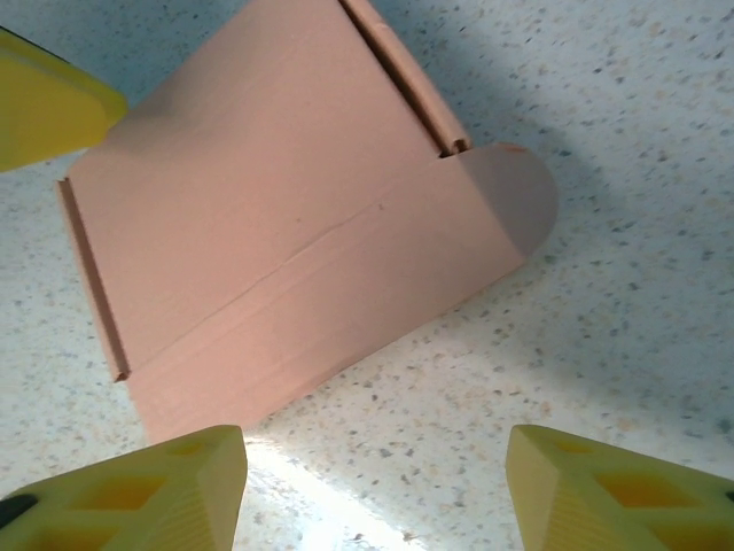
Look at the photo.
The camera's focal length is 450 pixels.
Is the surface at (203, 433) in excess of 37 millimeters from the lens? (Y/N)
Y

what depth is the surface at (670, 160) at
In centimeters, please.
Estimated at 14.9 centimeters.

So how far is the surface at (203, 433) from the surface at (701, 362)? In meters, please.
It comes to 0.146 meters.

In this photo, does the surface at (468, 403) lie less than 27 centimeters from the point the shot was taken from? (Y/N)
Y

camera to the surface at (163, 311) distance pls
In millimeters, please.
The depth is 169 millimeters.

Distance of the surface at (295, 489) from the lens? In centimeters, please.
Somewhere near 18.3 centimeters.

